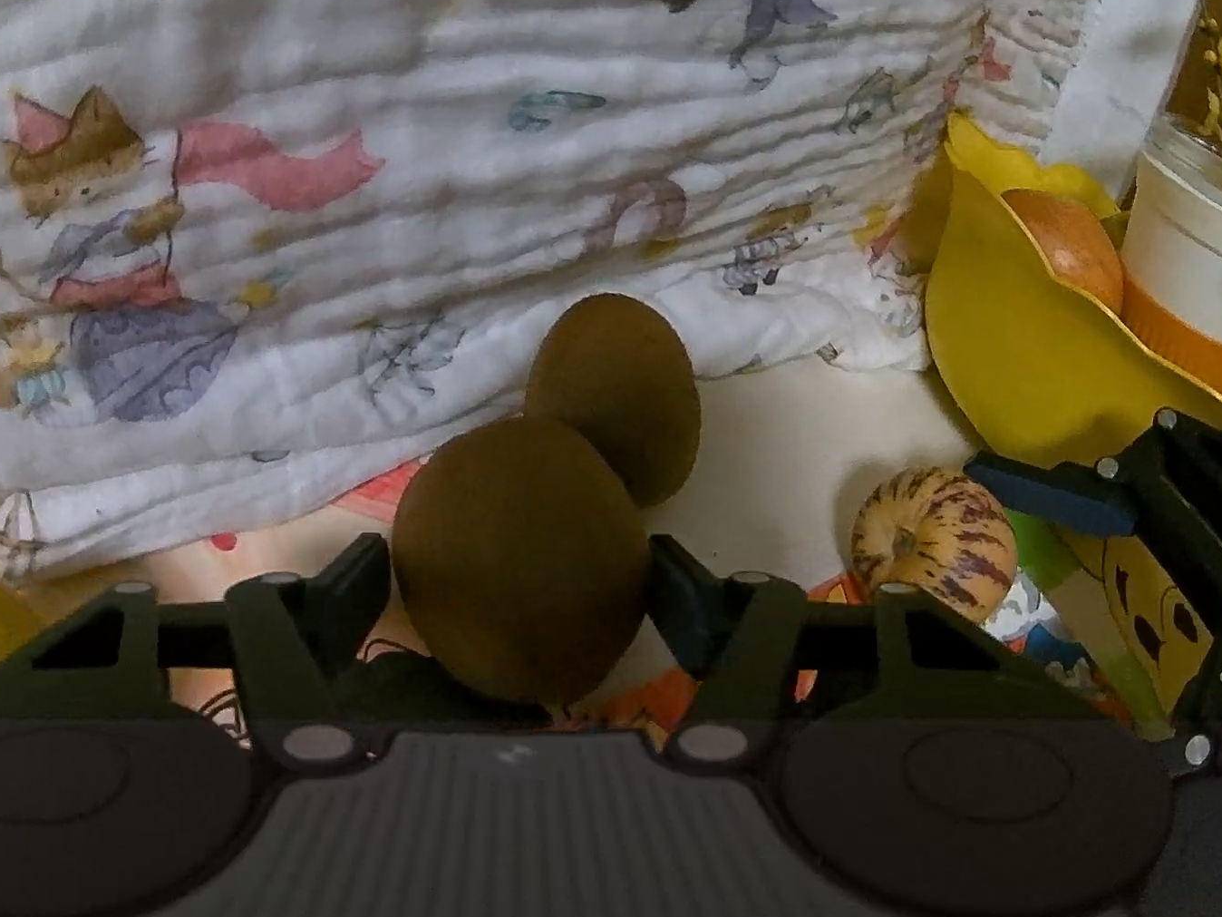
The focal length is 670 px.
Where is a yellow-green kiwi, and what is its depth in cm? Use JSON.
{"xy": [521, 551], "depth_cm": 12.9}
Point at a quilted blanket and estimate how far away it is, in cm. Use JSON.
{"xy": [219, 109], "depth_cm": 10.6}
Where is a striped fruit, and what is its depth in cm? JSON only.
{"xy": [935, 531], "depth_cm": 15.4}
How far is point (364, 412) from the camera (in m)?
0.18
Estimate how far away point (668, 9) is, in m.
0.14
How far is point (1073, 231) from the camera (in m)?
0.18
